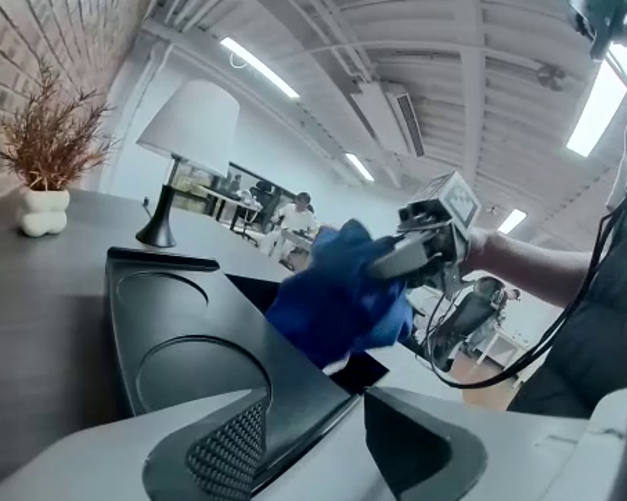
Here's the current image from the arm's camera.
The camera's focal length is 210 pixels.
- Calculate the distance from the tray located at (177, 324) to point (191, 413).
(a) 11cm
(b) 16cm
- (a)
- Need depth of the tray located at (177, 324) from the camera.
(a) 14cm
(b) 6cm
(c) 4cm
(d) 9cm
- (a)
- Give the depth of point (467, 165) relative to the camera.
(a) 170cm
(b) 716cm
(c) 274cm
(d) 443cm
- (c)
- distance from camera to point (285, 114)?
(a) 323cm
(b) 657cm
(c) 159cm
- (a)
